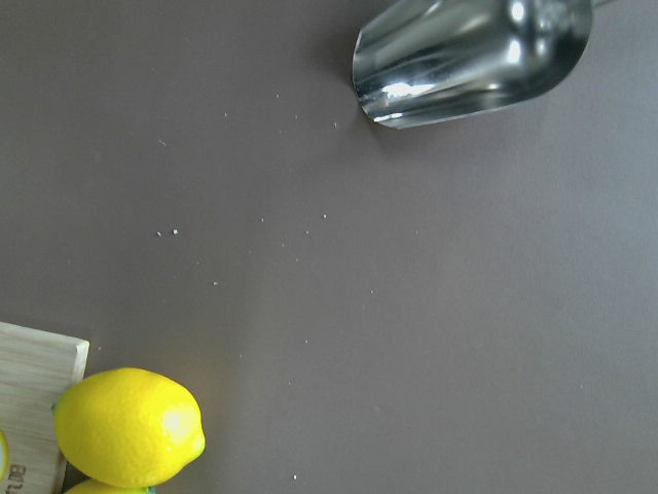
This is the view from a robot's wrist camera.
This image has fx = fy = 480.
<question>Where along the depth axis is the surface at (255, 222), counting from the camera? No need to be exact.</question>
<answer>around 33 centimetres</answer>
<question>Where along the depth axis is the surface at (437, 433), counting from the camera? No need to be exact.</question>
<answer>around 34 centimetres</answer>
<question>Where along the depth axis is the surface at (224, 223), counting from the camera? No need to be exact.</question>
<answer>around 33 centimetres</answer>
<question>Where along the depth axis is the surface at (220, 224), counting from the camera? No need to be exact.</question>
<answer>around 33 centimetres</answer>
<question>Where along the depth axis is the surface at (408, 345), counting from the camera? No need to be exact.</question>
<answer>around 34 centimetres</answer>
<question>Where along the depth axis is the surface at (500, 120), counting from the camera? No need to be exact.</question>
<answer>around 34 centimetres</answer>
